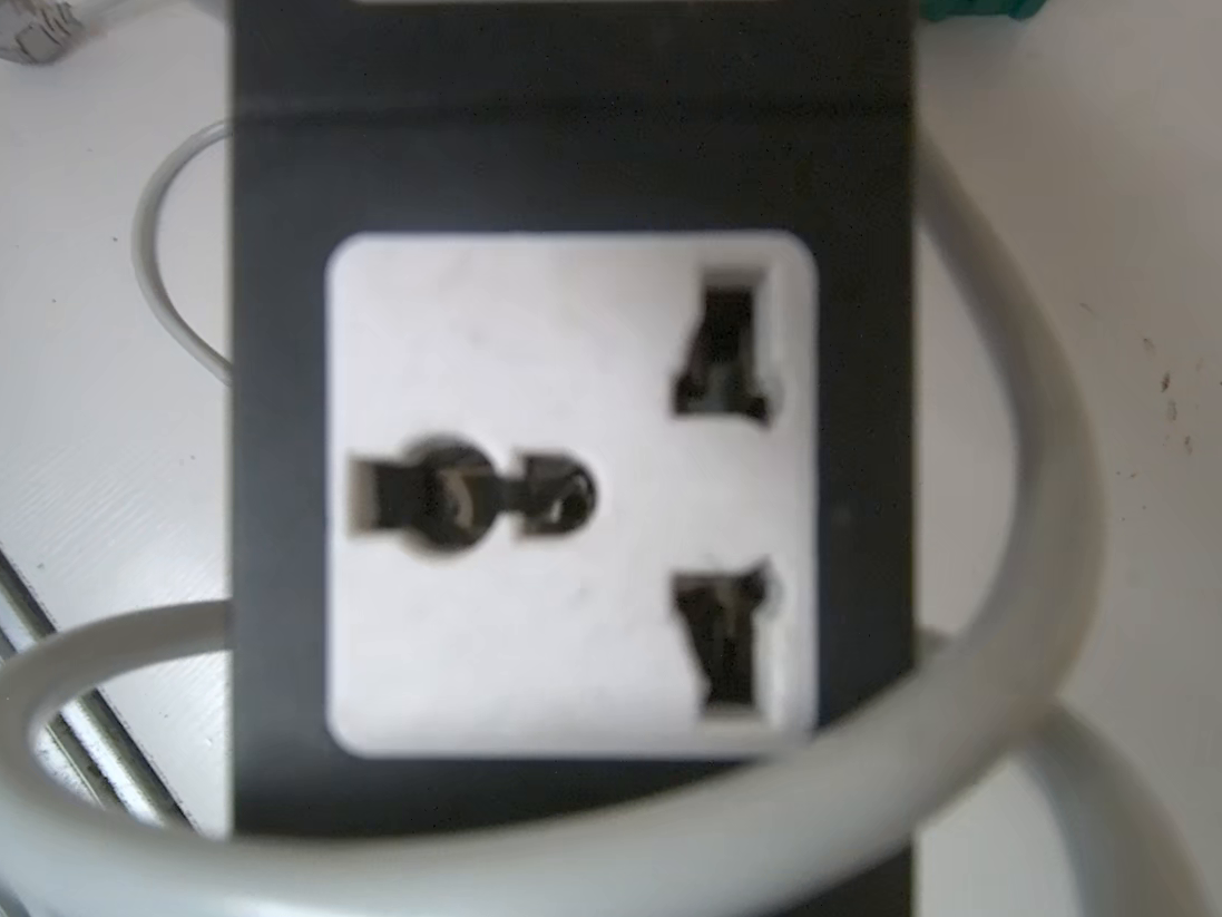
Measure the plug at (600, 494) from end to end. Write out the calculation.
Real span ~ 3.7 cm
Endpoints: (330, 494), (815, 494)
Apparent span = 815 - 330 = 485 px
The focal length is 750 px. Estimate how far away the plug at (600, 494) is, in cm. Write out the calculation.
Distance from the camera = focal length * real span / apparent span = 750 * 3.7 / 485 = 5.7 cm
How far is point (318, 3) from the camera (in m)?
0.059
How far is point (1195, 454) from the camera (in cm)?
36.7
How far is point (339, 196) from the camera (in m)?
0.058
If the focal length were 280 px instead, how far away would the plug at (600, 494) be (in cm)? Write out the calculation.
Distance from the camera = focal length * real span / apparent span = 280 * 3.7 / 485 = 2.1 cm
